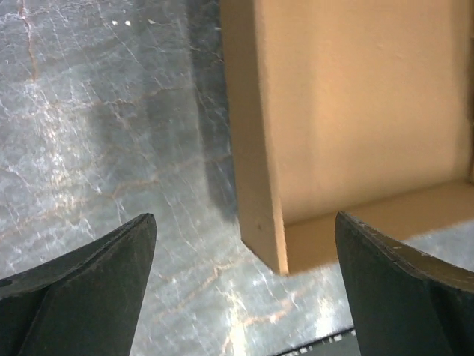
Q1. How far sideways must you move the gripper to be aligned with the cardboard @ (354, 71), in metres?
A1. 0.084 metres right

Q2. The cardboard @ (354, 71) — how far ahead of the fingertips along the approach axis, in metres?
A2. Around 0.139 metres

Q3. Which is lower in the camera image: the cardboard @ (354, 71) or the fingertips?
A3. The fingertips

